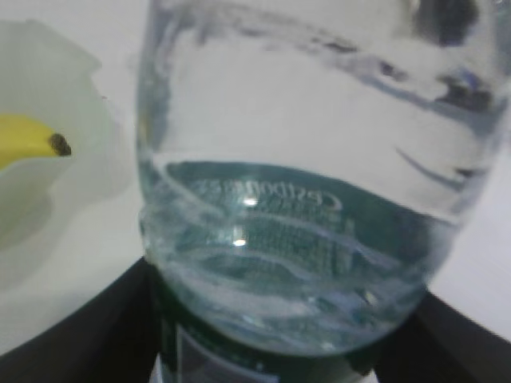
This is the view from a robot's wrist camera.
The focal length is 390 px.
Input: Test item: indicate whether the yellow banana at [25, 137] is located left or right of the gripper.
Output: From what I can see, left.
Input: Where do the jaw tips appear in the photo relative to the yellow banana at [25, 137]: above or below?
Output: The jaw tips appear below the yellow banana at [25, 137] in the photo.
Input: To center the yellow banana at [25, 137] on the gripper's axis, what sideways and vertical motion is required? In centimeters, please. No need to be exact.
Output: It's 9 centimeters to the left and 3 centimeters up in the gripper's frame.
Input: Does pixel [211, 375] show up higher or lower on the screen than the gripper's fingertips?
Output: In the shot, pixel [211, 375] appears lower than the gripper's fingertips.
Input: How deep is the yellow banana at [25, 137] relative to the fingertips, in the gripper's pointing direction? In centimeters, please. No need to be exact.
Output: It's 5 centimeters.
